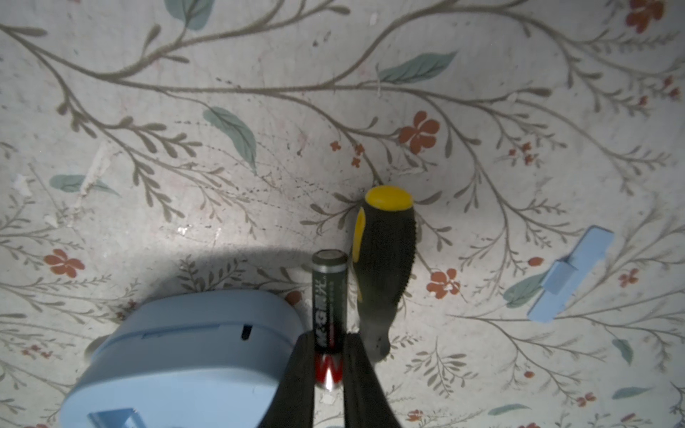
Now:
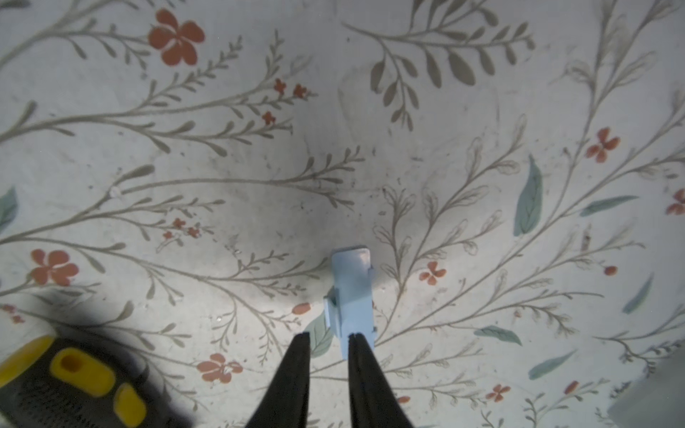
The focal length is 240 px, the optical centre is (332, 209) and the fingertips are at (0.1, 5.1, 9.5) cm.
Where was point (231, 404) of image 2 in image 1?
[424, 319]
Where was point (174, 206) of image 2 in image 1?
[535, 131]
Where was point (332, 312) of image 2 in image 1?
[558, 274]
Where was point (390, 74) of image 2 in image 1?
out of view
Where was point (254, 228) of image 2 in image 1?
[564, 179]
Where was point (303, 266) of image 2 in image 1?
[565, 227]
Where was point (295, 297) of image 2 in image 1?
[539, 250]
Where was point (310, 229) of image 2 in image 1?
[594, 200]
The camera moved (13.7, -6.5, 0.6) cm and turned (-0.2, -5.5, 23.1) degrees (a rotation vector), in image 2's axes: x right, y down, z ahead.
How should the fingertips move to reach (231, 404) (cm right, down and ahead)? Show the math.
Match in image 1: (424, 319)
Lens distortion: small
Without the rotation = (424, 319) rotated by (0.2, 5.5, -23.1) degrees = (489, 272)
Parallax in x = 489 - 231 = 258 px
Pixels from centre = 489 - 332 = 157 px
Depth = (focal length * move right - pixels from centre * move ahead) / parallax = (240 * 13.7 - 157 * 0.6) / 258 = (3288 - 94.2) / 258 = 3193.8 / 258 = 12.4 cm
Right of the camera ~ -5.2 cm
Down from the camera ~ 9.4 cm
From the fingertips = (right, down, depth) - fingertips = (-5.2, 9.4, 12.4) - (0.1, 5.1, 9.5) = (-5.3, 4.3, 2.9) cm
Would closing now pinch that exact spot? no
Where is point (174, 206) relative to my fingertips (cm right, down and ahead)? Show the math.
Match in image 1: (535, 131)
Lens distortion: small
Without the rotation = (535, 131) rotated by (0.2, 5.5, -23.1) degrees = (525, 39)
Parallax in x = 525 - 174 = 351 px
Pixels from centre = 525 - 332 = 193 px
Depth = (focal length * move right - pixels from centre * move ahead) / parallax = (240 * 13.7 - 193 * 0.6) / 351 = (3288 - 115.8) / 351 = 3172.2 / 351 = 9.0 cm
Right of the camera = (x - centre x) * depth / focal length = (174 - 332) * 9.0 / 240 = -5.9 cm
Down from the camera = (y - centre y) * depth / focal length = (206 - 209) * 9.0 / 240 = -0.1 cm
From the fingertips = (right, down, depth) - fingertips = (-5.9, -0.1, 9.0) - (0.1, 5.1, 9.5) = (-6.0, -5.2, -0.5) cm
Would closing now pinch that exact spot? no
